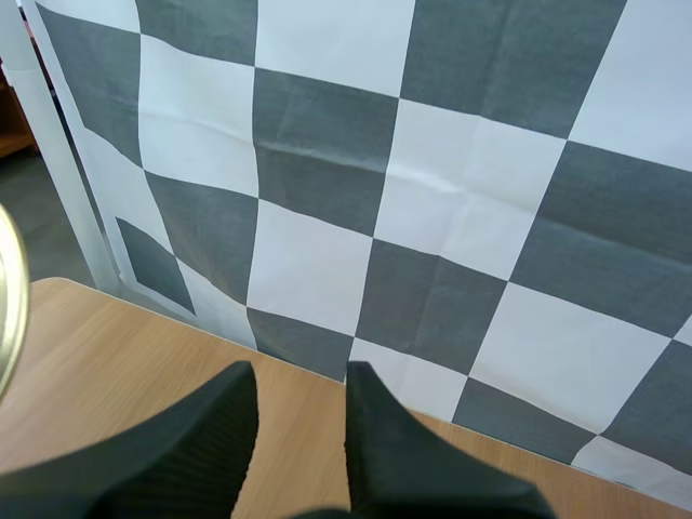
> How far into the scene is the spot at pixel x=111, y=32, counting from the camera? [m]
0.469 m, roughly.
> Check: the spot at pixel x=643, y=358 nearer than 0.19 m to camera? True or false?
False.
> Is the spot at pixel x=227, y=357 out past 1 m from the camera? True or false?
False.
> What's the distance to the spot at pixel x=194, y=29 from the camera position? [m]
It's about 0.430 m away.
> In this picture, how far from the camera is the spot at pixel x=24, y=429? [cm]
50.9 cm, roughly.
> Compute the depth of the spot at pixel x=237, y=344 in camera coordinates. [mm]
Roughly 628 mm from the viewpoint.
